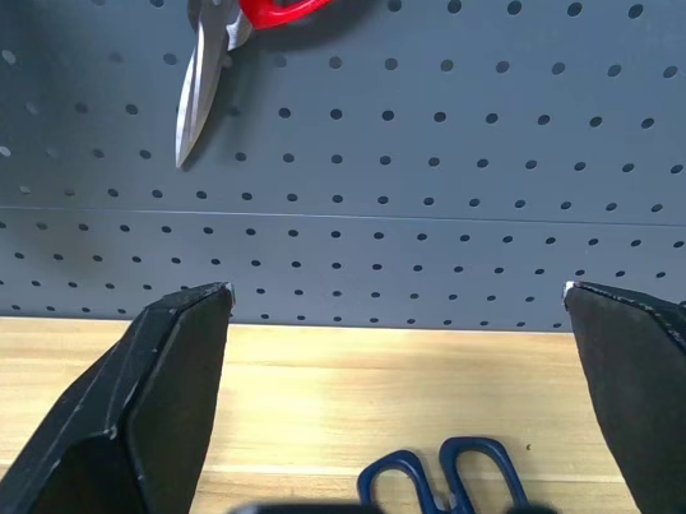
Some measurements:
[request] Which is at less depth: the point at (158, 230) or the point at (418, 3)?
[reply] The point at (418, 3).
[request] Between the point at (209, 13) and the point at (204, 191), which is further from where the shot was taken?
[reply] The point at (204, 191).
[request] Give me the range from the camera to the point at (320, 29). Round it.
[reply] 21 centimetres.
